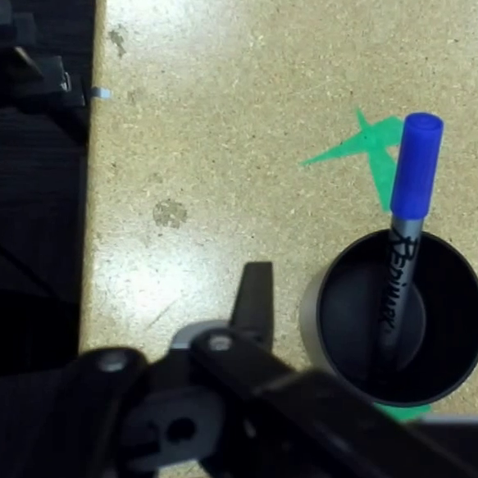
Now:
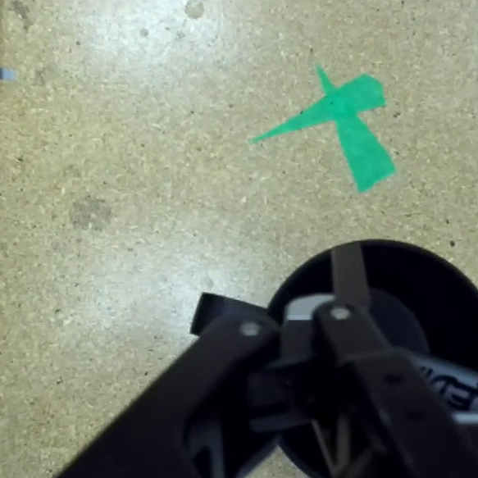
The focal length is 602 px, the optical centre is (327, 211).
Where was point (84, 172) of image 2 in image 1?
[165, 179]
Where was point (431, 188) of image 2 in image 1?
[439, 213]
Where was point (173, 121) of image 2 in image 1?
[238, 143]
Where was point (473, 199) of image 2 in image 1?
[471, 224]
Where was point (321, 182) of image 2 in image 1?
[354, 201]
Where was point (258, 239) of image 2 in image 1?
[302, 244]
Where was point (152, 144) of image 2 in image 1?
[221, 161]
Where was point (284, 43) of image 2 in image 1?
[330, 85]
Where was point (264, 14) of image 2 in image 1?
[314, 59]
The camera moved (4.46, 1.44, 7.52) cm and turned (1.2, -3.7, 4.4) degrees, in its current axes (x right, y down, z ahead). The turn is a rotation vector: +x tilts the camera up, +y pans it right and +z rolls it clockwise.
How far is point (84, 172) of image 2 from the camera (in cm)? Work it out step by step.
Same point in image 1: (165, 179)
Lens distortion: small
Corrected for the turn = (165, 179) rotated by (-1.2, 3.7, -4.4) degrees = (205, 203)
Disparity in x = 205 − 84 = 121 px
Pixels from centre = 205 − 327 = -122 px
Depth = (focal length × move right − pixels from centre × move ahead) / disparity = (602 × 4.46 − (-122) × 7.52) / 121 = (2684.92 − (-917.44)) / 121 = 3602.36 / 121 = 29.8 cm
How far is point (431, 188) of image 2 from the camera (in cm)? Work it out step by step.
Same point in image 1: (439, 213)
Lens distortion: small
Corrected for the turn = (439, 213) rotated by (-1.2, 3.7, -4.4) degrees = (480, 215)
Disparity in x = 480 − 431 = 49 px
Pixels from centre = 480 − 327 = 153 px
Depth = (focal length × move right − pixels from centre × move ahead) / disparity = (602 × 4.46 − 153 × 7.52) / 49 = (2684.92 − 1150.56) / 49 = 1534.36 / 49 = 31.3 cm
